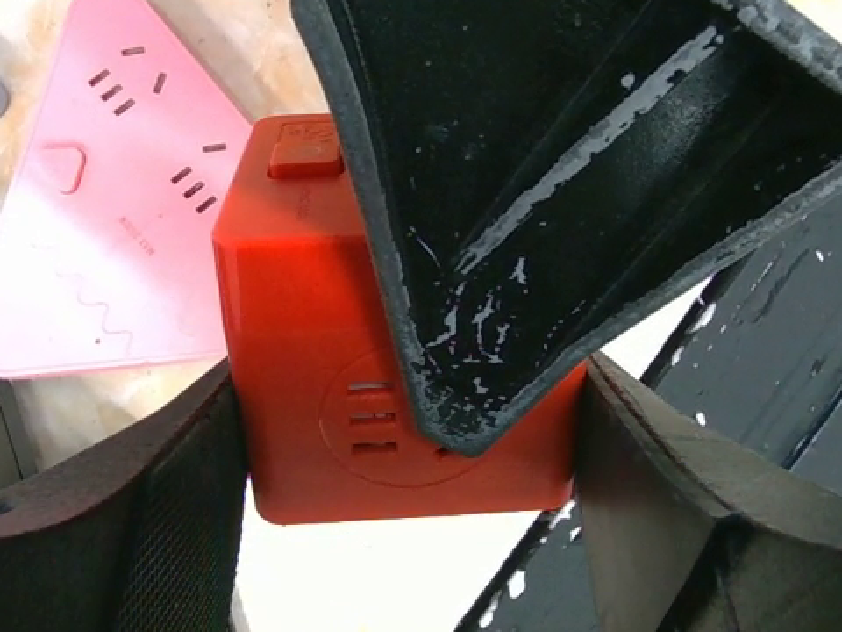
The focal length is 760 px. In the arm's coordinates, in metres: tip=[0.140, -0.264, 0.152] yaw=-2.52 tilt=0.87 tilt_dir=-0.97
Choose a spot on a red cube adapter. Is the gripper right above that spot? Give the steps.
Red cube adapter: pixel (348, 466)
Spot straight below the gripper: (419, 367)
Offset right in the picture ≈ -0.013 m
Offset up in the picture ≈ -0.014 m
Picture right, in the arm's axes = (cos(yaw), sin(yaw)) = (cos(-2.52), sin(-2.52)) = (-0.813, -0.582)
Picture up, in the arm's axes = (-sin(yaw), cos(yaw)) = (0.582, -0.813)
Move = offset right · picture right + offset up · picture up = -0.013 · (-0.813, -0.582) + (-0.014) · (0.582, -0.813) = (0.002, 0.019) m
Goal = tip + move = (0.140, -0.264) + (0.002, 0.019) = (0.142, -0.245) m
Length of the move = √(0.002² + 0.019²) = 0.019 m
Lined up (within 0.02 m)? 0.019 < 0.02, so yes
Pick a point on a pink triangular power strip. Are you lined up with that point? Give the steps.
Pink triangular power strip: pixel (93, 299)
Spot straight below the gripper: (419, 367)
Offset right in the picture ≈ -0.103 m
Offset up in the picture ≈ 0.010 m
Picture right, in the arm's axes = (cos(yaw), sin(yaw)) = (cos(-2.52), sin(-2.52)) = (-0.813, -0.582)
Picture up, in the arm's axes = (-sin(yaw), cos(yaw)) = (0.582, -0.813)
Move = offset right · picture right + offset up · picture up = -0.103 · (-0.813, -0.582) + 0.010 · (0.582, -0.813) = (0.090, 0.052) m
Goal = tip + move = (0.140, -0.264) + (0.090, 0.052) = (0.230, -0.212) m
Length of the move = √(0.090² + 0.052²) = 0.104 m
Lined up (within 0.02 m)? 0.104 ≥ 0.02, so no
